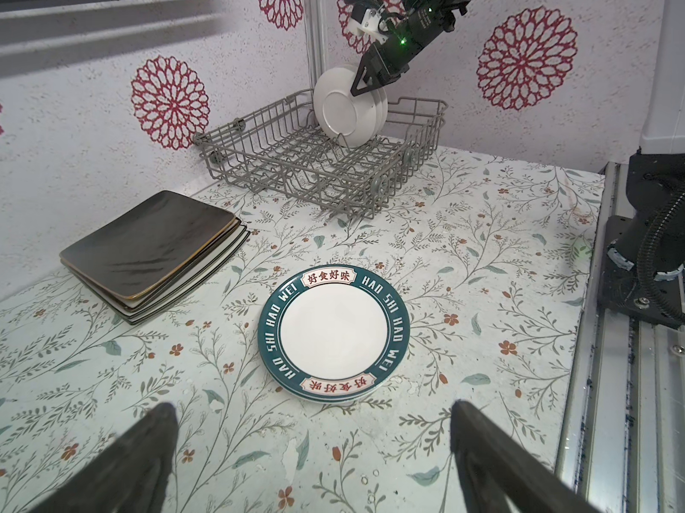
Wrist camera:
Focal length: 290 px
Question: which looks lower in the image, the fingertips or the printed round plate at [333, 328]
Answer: The fingertips

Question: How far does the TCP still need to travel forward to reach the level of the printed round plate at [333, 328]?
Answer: 215 mm

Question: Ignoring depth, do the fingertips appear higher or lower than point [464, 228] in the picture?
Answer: Lower

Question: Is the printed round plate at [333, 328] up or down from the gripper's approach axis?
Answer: Down

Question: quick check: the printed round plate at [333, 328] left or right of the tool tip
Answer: Right

